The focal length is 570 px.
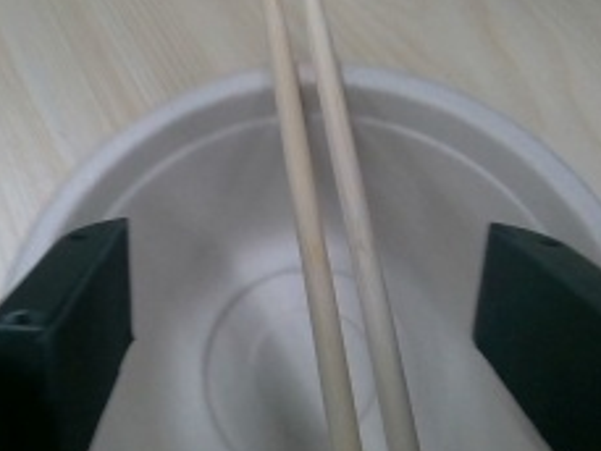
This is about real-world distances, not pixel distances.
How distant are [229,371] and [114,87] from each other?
0.327 ft

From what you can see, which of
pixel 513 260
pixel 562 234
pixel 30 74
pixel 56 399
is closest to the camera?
pixel 56 399

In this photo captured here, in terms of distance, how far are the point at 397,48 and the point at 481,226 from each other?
0.256ft

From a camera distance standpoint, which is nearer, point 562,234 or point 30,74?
point 562,234

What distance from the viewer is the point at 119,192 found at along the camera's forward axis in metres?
0.128

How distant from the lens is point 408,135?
138 mm

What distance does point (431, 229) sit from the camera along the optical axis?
5.99 inches

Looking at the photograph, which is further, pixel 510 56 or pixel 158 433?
pixel 510 56

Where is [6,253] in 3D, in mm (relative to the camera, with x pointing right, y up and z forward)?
(-88, -8, 163)

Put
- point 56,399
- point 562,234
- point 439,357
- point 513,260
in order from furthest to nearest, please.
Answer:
point 439,357 → point 562,234 → point 513,260 → point 56,399

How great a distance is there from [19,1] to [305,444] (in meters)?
0.177

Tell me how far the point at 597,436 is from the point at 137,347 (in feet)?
0.336

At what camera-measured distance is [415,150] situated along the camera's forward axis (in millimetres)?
140

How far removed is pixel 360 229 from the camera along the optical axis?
4.51 inches

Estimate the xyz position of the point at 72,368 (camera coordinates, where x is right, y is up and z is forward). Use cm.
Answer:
(-2.9, -1.8, 7.1)

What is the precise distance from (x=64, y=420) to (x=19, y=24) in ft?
0.560

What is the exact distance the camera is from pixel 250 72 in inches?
5.22

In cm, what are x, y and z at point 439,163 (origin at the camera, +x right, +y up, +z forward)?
(3.3, 1.5, 13.9)

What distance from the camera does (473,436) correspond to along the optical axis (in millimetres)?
148

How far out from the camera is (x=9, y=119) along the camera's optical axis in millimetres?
178

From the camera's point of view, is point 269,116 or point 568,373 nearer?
point 568,373

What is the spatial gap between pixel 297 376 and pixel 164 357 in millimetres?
36

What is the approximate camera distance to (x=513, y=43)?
193mm
